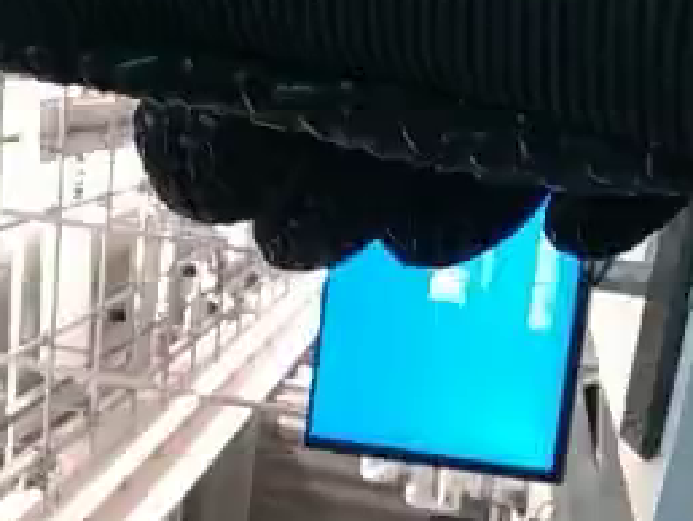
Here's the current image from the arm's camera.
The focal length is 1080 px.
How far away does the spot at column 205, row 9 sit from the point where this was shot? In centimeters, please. The depth is 7.0 centimeters.
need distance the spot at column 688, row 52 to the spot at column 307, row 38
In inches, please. About 0.9 inches, straight-line.
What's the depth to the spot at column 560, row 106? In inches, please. Estimated at 2.6 inches.
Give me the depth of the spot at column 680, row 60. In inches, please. I'd say 2.4 inches.
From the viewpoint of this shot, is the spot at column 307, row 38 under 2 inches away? No
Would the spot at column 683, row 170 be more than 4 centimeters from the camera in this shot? Yes
